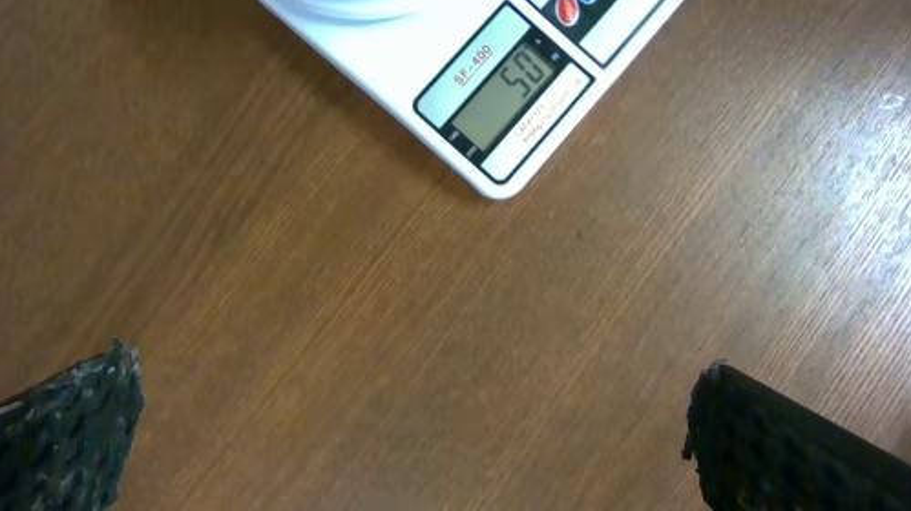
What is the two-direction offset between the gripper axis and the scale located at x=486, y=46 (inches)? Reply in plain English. 1.1 inches right and 0.3 inches up should do it.
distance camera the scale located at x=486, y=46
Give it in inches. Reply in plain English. 10.8 inches.
